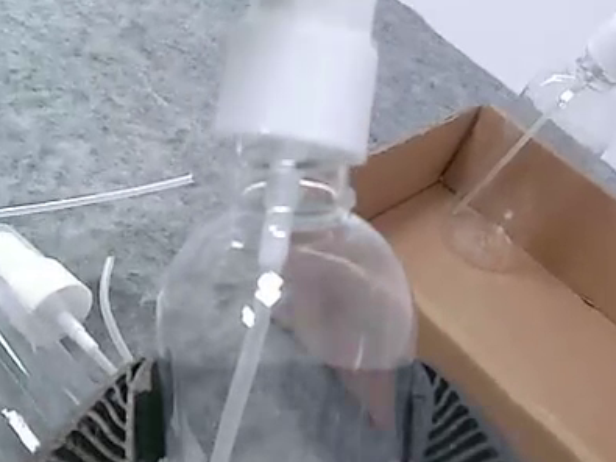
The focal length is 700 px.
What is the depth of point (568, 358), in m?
0.305
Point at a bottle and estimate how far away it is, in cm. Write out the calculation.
Position in the image: (577, 97)
Edges: (530, 82), (613, 137)
Span in the image = sqrt((613 - 530)**2 + (137 - 82)**2) = 100 px
Real span ~ 4.2 cm
Distance = focal length * real span / span in the image = 700 * 4.2 / 100 = 29.4 cm
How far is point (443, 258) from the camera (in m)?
0.324
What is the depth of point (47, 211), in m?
0.257
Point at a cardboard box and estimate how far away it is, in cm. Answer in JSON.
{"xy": [612, 351], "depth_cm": 31.9}
